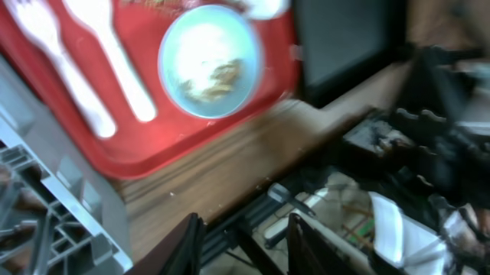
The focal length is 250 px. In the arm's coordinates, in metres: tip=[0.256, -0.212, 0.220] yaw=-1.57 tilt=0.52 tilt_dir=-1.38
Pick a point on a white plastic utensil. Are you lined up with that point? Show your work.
White plastic utensil: pixel (93, 11)
Spot straight below the gripper: (145, 104)
Offset right in the image ≈ -0.037 m
Offset up in the image ≈ 0.095 m
Image right, in the arm's axes = (cos(yaw), sin(yaw)) = (cos(-1.57), sin(-1.57)) = (0.001, -1.000)
Image up, in the arm's axes = (-sin(yaw), cos(yaw)) = (1.000, 0.001)
Move = offset right * image right + offset up * image up = -0.037 * (0.001, -1.000) + 0.095 * (1.000, 0.001) = (0.095, 0.037) m
Goal = tip + move = (0.256, -0.212) + (0.095, 0.037) = (0.351, -0.175) m
Distance to move = sqrt(0.095^2 + 0.037^2) = 0.102 m
Lined up (within 0.02 m)? 0.102 >= 0.02, so no
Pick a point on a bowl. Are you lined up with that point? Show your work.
Bowl: pixel (217, 15)
Spot straight below the gripper: (145, 104)
Offset right in the image ≈ 0.082 m
Offset up in the image ≈ 0.095 m
Image right, in the arm's axes = (cos(yaw), sin(yaw)) = (cos(-1.57), sin(-1.57)) = (0.001, -1.000)
Image up, in the arm's axes = (-sin(yaw), cos(yaw)) = (1.000, 0.001)
Move = offset right * image right + offset up * image up = 0.082 * (0.001, -1.000) + 0.095 * (1.000, 0.001) = (0.095, -0.082) m
Goal = tip + move = (0.256, -0.212) + (0.095, -0.082) = (0.351, -0.294) m
Distance to move = sqrt(0.095^2 + (-0.082)^2) = 0.125 m
Lined up (within 0.02 m)? 0.125 >= 0.02, so no
